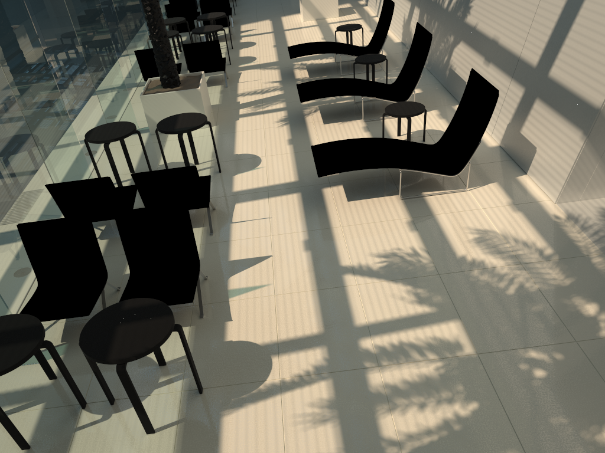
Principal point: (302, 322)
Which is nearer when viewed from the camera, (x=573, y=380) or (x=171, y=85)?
(x=573, y=380)

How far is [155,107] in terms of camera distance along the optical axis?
336 inches

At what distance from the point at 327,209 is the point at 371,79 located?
4.99 meters

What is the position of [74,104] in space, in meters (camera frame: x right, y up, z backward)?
(-3.33, 3.18, -7.53)

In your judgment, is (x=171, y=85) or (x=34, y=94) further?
(x=171, y=85)

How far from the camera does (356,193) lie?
654cm

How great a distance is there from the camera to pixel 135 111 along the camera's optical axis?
986 cm

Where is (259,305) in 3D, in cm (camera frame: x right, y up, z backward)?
(-42, 16, -502)

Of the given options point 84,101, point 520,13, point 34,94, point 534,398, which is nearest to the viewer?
point 534,398

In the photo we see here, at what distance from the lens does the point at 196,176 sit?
5.65 metres

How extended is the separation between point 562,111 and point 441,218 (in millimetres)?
1803

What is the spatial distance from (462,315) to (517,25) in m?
4.67

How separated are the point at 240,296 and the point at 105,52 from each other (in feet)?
18.3

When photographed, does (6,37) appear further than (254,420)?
Yes

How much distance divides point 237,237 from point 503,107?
419 centimetres

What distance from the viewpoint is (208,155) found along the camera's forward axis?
7.92 metres

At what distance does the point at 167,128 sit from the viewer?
6765 millimetres

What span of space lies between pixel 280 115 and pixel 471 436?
7.06 m

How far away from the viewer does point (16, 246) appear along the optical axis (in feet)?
17.9

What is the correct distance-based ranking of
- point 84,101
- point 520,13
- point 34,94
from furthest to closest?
point 84,101 → point 520,13 → point 34,94

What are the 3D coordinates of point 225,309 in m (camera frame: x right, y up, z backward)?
(-0.75, 0.13, -5.02)

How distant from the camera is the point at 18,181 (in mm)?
5663

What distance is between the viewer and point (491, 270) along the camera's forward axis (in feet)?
16.7
